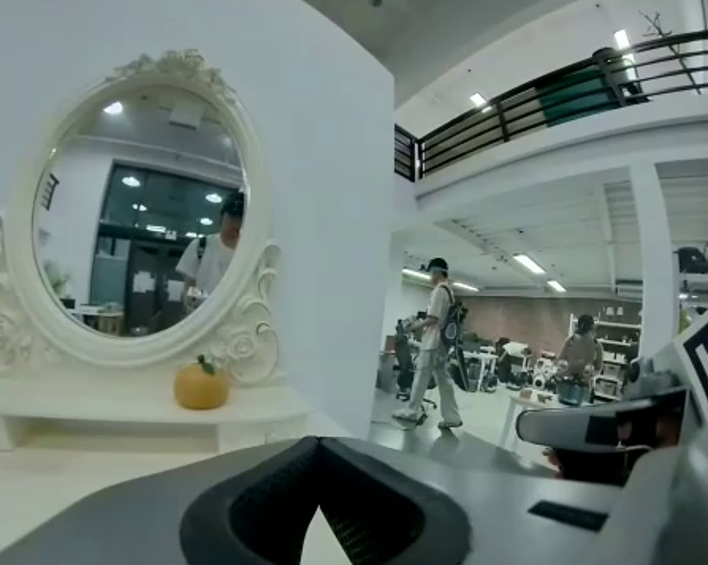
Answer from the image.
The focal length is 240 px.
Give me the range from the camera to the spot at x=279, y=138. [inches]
22.6 in

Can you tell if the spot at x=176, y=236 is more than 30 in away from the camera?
no

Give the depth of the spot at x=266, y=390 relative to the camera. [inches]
18.1 in

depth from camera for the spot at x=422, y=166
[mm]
3333 mm

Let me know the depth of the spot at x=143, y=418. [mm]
239 mm

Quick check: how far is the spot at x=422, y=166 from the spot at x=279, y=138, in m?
3.255 m

